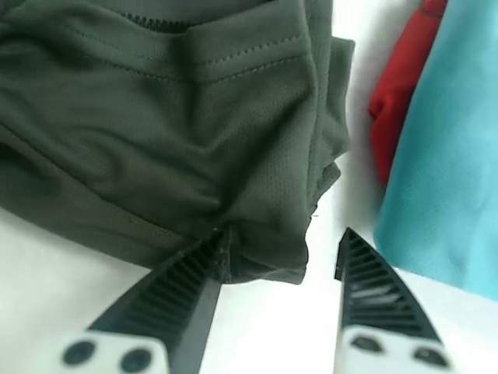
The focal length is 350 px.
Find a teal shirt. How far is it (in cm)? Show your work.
Location: (451, 156)
Edge pixels: (436, 37), (436, 279)
Apparent size = 279 - 37 = 242 px
Actual size: about 9.4 cm
Depth = focal length * actual size / apparent size = 350 * 9.4 / 242 = 13.6 cm
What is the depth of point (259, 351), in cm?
13.9
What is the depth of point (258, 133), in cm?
13.0
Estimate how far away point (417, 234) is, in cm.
12.7
